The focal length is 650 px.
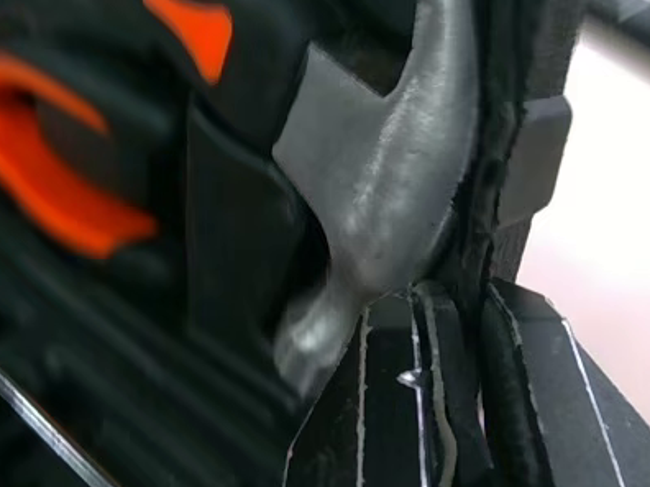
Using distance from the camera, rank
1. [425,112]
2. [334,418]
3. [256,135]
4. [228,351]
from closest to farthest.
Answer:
[334,418] < [425,112] < [256,135] < [228,351]

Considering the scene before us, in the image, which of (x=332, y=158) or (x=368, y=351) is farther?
(x=332, y=158)

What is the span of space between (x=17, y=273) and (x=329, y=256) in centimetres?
9.4

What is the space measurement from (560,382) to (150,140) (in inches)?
3.82

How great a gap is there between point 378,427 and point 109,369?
10.5 centimetres

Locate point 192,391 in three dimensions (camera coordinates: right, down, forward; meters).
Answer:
(-0.028, 0.032, 0.146)

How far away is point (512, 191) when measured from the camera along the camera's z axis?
89mm

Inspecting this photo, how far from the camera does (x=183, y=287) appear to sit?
15.0 centimetres

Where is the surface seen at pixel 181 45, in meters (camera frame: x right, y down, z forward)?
(-0.025, -0.036, 0.119)

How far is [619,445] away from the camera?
6.1 cm

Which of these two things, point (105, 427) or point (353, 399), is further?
point (105, 427)

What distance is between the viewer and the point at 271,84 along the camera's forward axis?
0.356 ft

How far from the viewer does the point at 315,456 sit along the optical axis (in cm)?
6.3

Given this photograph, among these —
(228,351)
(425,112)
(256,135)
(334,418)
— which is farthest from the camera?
(228,351)

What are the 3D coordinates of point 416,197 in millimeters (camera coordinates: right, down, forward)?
(13, -7, 94)

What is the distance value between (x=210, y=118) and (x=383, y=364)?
0.072 meters

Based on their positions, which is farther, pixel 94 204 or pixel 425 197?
pixel 94 204

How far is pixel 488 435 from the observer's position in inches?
2.73

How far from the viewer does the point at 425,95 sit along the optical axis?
3.45 inches

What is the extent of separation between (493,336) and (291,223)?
0.053 meters

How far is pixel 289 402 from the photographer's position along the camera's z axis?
0.133 metres

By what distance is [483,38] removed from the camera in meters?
0.082
